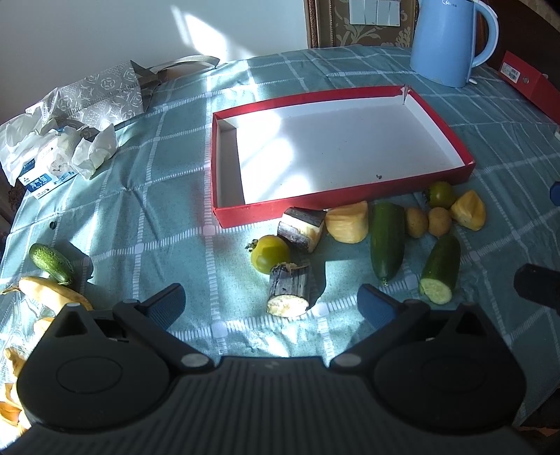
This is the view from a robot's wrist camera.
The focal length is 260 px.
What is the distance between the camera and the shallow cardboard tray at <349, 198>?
About 25.5 cm
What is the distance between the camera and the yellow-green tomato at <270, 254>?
About 21.9 cm
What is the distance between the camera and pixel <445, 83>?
About 42.1 cm
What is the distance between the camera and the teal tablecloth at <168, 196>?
About 30.8 cm
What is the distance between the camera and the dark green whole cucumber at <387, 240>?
About 21.4 cm
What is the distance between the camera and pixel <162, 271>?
About 25.2 cm
